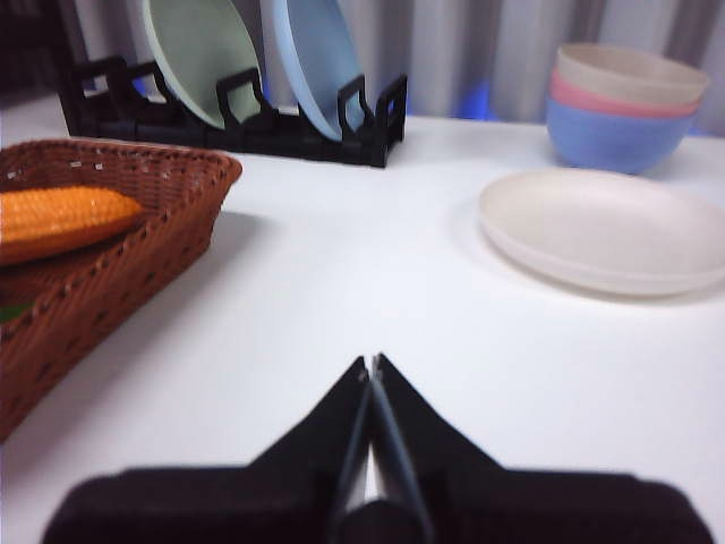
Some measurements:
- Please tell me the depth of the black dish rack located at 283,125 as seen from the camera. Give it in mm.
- roughly 676 mm
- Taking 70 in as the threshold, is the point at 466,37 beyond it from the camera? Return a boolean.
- false
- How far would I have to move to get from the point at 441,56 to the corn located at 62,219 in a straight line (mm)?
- roughly 578 mm
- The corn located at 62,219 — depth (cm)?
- roughly 34.4 cm
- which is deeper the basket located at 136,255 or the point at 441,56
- the point at 441,56
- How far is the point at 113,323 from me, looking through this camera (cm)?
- roughly 31.0 cm
